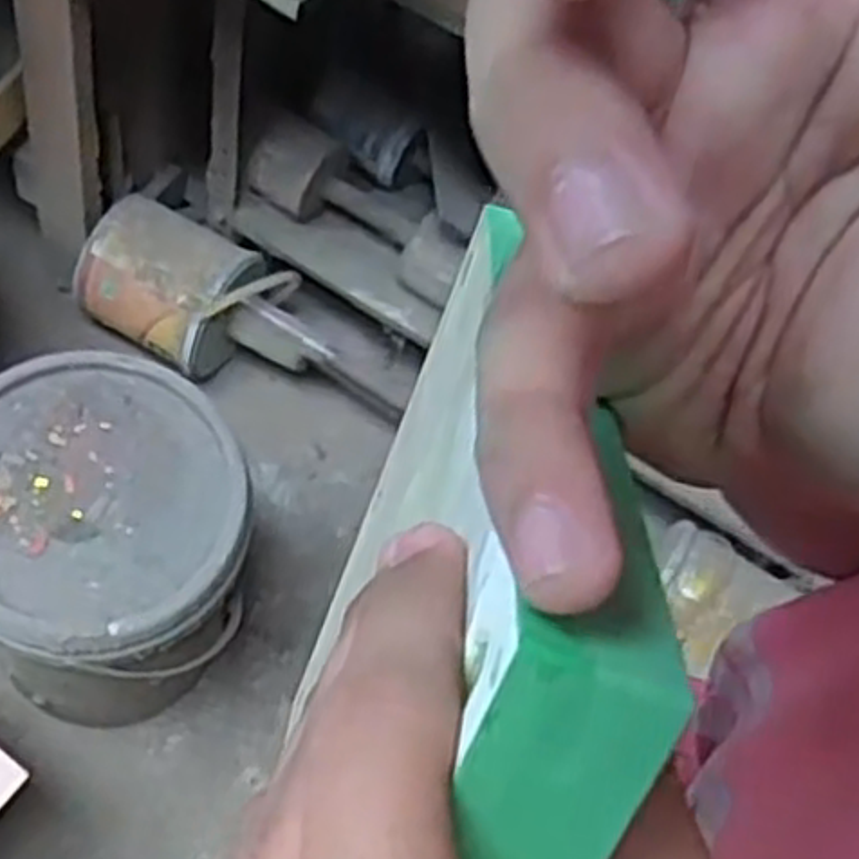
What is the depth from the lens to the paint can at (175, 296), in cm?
156.7
